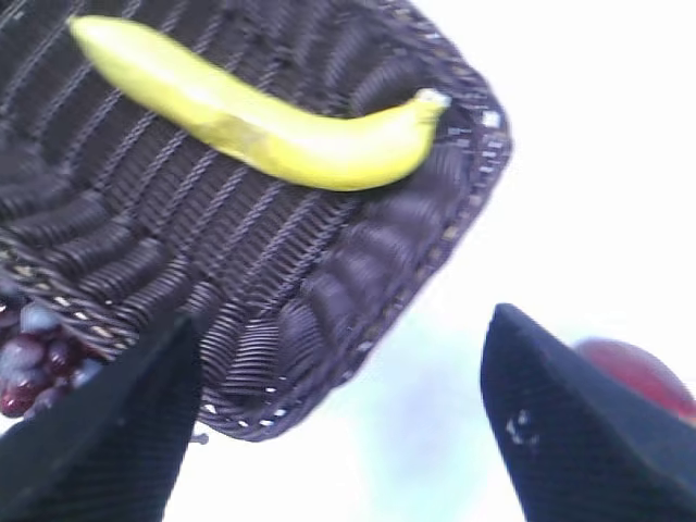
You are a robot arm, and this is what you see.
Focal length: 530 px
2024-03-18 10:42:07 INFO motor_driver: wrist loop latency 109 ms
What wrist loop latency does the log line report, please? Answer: 109 ms
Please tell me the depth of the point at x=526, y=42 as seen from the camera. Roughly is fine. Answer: 29 centimetres
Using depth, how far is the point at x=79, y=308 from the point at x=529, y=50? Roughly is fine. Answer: 25 centimetres
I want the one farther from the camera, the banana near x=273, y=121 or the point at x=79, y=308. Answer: The banana near x=273, y=121
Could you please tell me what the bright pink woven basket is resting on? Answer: The basket is dark, not pink; it's on a white surface.
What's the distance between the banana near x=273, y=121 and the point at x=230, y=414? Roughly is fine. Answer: 13 centimetres
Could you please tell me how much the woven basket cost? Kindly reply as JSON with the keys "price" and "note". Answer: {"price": null, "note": "The price can't be told from the photo."}
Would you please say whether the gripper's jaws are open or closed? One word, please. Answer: Open
